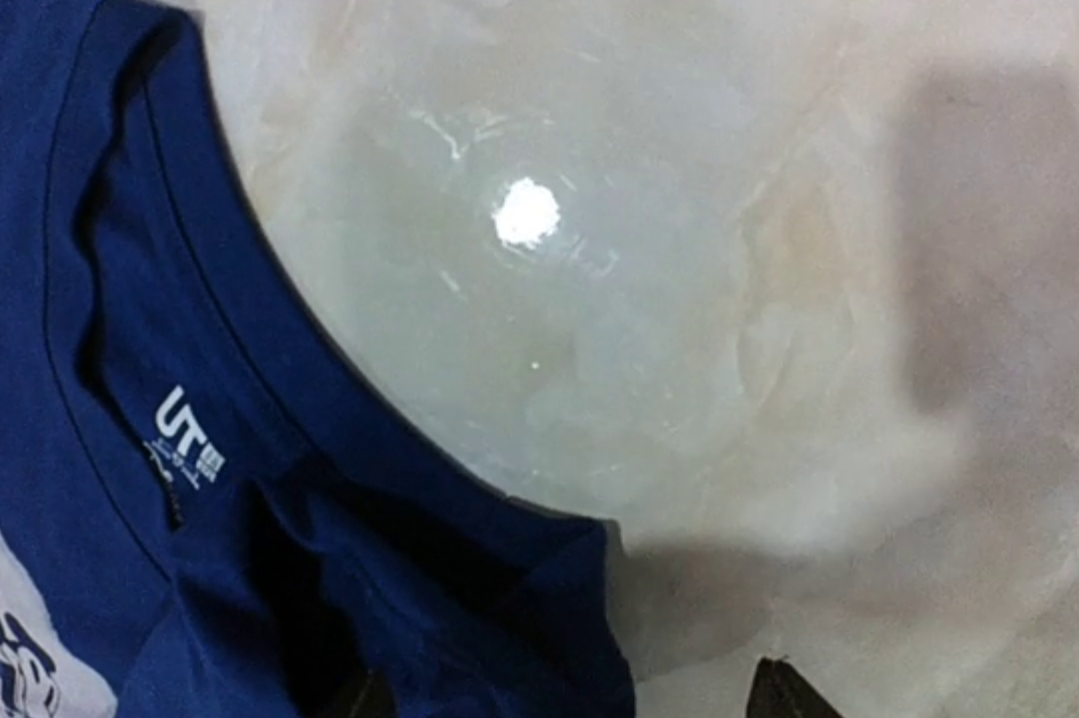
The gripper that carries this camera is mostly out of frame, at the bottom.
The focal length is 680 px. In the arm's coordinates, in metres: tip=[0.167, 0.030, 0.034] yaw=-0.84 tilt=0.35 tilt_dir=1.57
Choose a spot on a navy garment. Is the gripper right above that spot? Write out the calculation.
Navy garment: pixel (91, 437)
Going straight down, the gripper lands at: (594, 651)
Error right in the image ≈ -0.135 m
Error up in the image ≈ 0.023 m
Image right, in the arm's axes = (cos(yaw), sin(yaw)) = (cos(-0.84), sin(-0.84)) = (0.667, -0.745)
Image up, in the arm's axes = (-sin(yaw), cos(yaw)) = (0.745, 0.667)
Move = error right × image right + error up × image up = -0.135 × (0.667, -0.745) + 0.023 × (0.745, 0.667) = (-0.073, 0.116) m
New position = tip + move = (0.167, 0.030) + (-0.073, 0.116) = (0.094, 0.146) m
Distance to move = √((-0.073)² + 0.116²) = 0.137 m
Lined up (within 0.02 m)? 0.137 ≥ 0.02, so no
